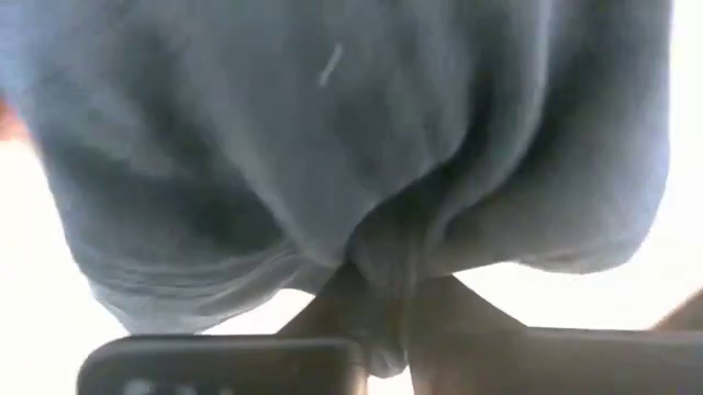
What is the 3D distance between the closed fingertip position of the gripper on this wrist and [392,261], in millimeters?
15

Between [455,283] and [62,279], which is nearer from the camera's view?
[455,283]

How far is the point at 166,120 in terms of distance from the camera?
4.03 inches

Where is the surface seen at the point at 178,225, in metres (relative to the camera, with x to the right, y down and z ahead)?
(-0.052, 0.008, 0.108)

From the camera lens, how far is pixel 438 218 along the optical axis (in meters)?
0.10

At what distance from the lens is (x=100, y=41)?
0.09 m

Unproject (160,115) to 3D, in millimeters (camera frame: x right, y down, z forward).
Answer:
(-54, -24, 102)

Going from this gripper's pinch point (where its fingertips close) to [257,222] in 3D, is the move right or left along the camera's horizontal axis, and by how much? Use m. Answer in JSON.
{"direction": "left", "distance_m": 0.038}

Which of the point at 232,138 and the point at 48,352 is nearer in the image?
the point at 232,138

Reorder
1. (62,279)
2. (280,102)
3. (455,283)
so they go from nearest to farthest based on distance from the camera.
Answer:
(455,283) → (280,102) → (62,279)

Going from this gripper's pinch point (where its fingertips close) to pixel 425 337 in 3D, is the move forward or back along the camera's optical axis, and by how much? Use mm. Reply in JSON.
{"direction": "back", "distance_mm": 38}

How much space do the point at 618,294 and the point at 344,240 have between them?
0.13 meters

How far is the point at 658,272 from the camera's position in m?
0.15

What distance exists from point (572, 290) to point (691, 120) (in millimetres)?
79

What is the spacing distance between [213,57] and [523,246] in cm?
10.4

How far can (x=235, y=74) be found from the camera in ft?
0.32

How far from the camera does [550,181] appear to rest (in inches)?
4.16

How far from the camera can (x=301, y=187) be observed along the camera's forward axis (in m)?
0.10

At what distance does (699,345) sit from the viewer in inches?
1.41

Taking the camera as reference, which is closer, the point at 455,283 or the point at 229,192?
the point at 455,283

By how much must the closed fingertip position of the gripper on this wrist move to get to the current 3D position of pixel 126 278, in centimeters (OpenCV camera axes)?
(-8.0, 0.6, 0.2)

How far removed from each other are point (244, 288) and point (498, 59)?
0.336ft

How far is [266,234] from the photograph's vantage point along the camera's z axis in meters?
0.11

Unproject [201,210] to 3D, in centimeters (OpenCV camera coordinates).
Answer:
(-4.5, 0.3, 11.0)

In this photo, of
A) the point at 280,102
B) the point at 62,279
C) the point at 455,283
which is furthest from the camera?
the point at 62,279

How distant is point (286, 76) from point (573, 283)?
14.4cm

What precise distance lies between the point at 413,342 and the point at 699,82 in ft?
0.48
